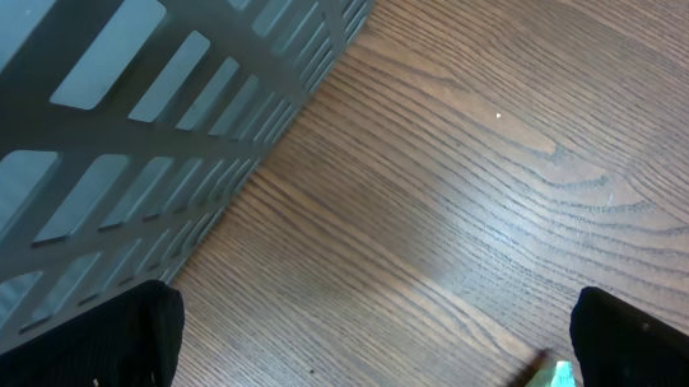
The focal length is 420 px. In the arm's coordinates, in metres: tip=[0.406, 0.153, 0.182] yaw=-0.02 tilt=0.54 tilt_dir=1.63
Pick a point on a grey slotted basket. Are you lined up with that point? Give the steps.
Grey slotted basket: pixel (157, 37)
Spot straight below the gripper: (383, 232)
Gap right in the picture ≈ -0.052 m
Gap up in the picture ≈ 0.063 m
Picture right, in the arm's axes = (cos(yaw), sin(yaw)) = (cos(-0.02), sin(-0.02)) = (1.000, -0.020)
Picture up, in the arm's axes = (-sin(yaw), cos(yaw)) = (0.020, 1.000)
Move = gap right × picture right + gap up × picture up = -0.052 × (1.000, -0.020) + 0.063 × (0.020, 1.000) = (-0.051, 0.064) m
New position = tip + move = (0.406, 0.153) + (-0.051, 0.064) = (0.355, 0.217) m
Length of the move = √((-0.051)² + 0.064²) = 0.082 m
Lined up (within 0.02 m)? 0.082 ≥ 0.02, so no
